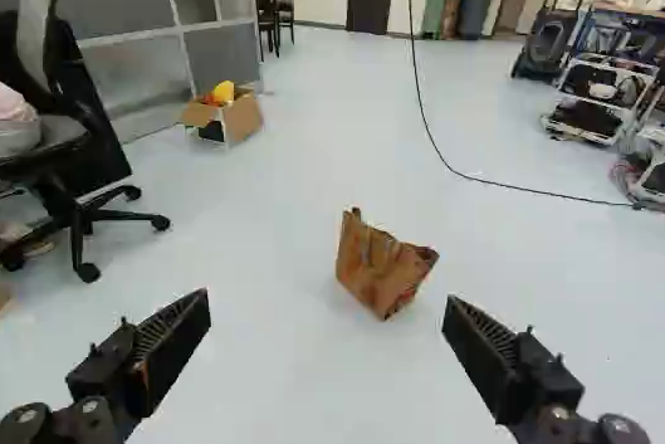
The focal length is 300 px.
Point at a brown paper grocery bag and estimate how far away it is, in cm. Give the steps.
Pixel: (382, 267)
Edges: (338, 247), (416, 290)
Size in pixels = √((416 - 338)² + (290 - 247)²) = 89 px
Real size ≈ 32.7 cm
Distance = focal length × real size / size in pixels = 300 × 32.7 / 89 = 110.2 cm
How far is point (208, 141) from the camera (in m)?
2.241
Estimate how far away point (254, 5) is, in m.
2.550
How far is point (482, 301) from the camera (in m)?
1.201
